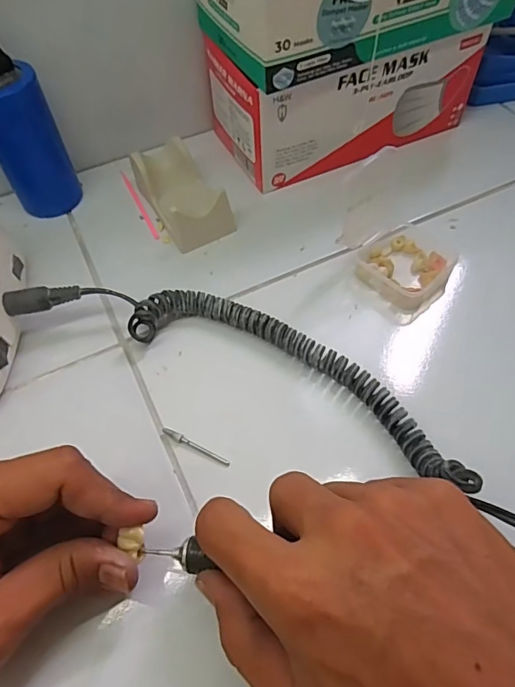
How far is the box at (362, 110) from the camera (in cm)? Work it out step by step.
Edge pixels: (206, 63), (482, 56)
True span: about 23.3 cm
Span in pixels = sqrt((482 - 206)^2 + (63 - 56)^2) = 276 px
Focal length: about 480 px
Depth = focal length * true span / span in pixels = 480 * 23.3 / 276 = 40.5 cm
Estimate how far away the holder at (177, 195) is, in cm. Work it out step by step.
Edge pixels: (155, 149), (216, 240)
True span: about 8.6 cm
Span in pixels = sqrt((216 - 155)^2 + (240 - 149)^2) = 110 px
Depth = focal length * true span / span in pixels = 480 * 8.6 / 110 = 37.5 cm
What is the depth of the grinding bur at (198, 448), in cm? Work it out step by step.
Edge pixels: (162, 430), (230, 463)
True span: about 4.3 cm
Span in pixels = sqrt((230 - 162)^2 + (463 - 430)^2) = 76 px
Depth = focal length * true span / span in pixels = 480 * 4.3 / 76 = 27.2 cm
